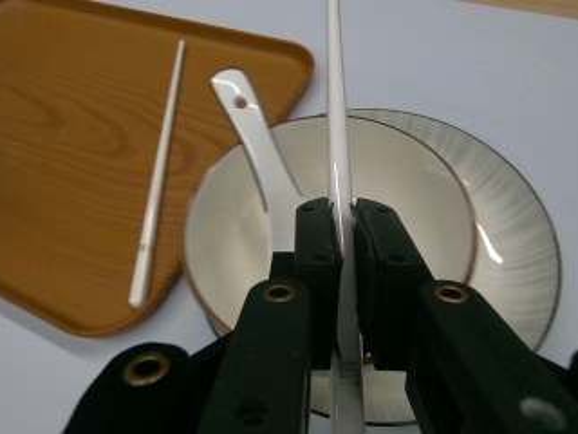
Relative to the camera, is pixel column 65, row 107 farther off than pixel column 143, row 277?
Yes
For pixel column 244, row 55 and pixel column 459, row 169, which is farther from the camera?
pixel column 244, row 55
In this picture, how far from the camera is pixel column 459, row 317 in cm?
6
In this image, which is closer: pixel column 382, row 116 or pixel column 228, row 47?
pixel column 382, row 116
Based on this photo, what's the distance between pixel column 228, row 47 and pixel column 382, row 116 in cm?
17
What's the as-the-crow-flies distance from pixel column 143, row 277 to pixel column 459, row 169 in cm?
19
